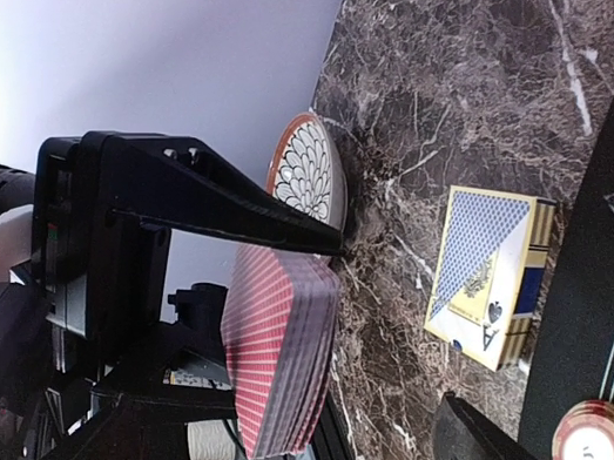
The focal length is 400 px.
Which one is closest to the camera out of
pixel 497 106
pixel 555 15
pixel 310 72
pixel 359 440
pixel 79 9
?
pixel 555 15

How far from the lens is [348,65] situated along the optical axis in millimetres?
410

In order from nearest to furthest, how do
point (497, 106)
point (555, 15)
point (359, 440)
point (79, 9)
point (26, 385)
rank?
point (26, 385) → point (555, 15) → point (497, 106) → point (359, 440) → point (79, 9)

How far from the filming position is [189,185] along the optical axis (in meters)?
0.112

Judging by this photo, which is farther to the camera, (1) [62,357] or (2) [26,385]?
(1) [62,357]

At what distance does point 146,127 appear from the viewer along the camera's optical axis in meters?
0.500

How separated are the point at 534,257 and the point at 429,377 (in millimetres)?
121

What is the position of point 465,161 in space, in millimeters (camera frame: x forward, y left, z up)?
(244, -103, 44)

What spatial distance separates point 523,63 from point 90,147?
223 millimetres

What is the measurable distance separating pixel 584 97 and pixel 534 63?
1.62 inches

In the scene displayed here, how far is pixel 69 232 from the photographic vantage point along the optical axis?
0.363 ft

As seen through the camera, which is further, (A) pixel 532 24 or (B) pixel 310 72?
(B) pixel 310 72

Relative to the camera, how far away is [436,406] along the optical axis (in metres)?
0.246

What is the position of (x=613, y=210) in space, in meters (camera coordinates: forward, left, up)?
(0.138, -0.131, 0.007)

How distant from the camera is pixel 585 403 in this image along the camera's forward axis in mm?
141

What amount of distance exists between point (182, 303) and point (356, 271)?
200 mm

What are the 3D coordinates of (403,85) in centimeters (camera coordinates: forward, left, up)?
(31.3, -8.1, 12.0)

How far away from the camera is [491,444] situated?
0.229 ft

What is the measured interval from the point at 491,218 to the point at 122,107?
0.465m

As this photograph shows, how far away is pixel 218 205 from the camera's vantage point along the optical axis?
0.380 ft

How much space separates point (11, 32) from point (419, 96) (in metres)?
0.488

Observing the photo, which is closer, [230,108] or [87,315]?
[87,315]

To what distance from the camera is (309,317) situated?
101 millimetres
